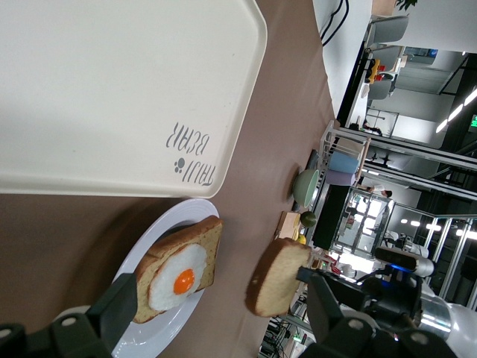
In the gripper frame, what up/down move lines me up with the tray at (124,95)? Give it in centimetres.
up 12.9 cm
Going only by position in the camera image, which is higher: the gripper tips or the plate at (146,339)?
the gripper tips
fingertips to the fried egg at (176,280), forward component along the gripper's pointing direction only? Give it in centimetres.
around 17.5 cm
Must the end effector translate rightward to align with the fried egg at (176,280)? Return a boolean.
false
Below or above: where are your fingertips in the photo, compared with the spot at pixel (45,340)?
above
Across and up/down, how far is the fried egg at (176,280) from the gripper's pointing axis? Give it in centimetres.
left 6.7 cm, then down 7.0 cm
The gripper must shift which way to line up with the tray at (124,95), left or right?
left
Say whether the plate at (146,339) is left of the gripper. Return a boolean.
true
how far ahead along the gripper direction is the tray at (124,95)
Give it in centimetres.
around 9.4 cm
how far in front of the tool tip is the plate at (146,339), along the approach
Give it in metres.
around 0.179 m
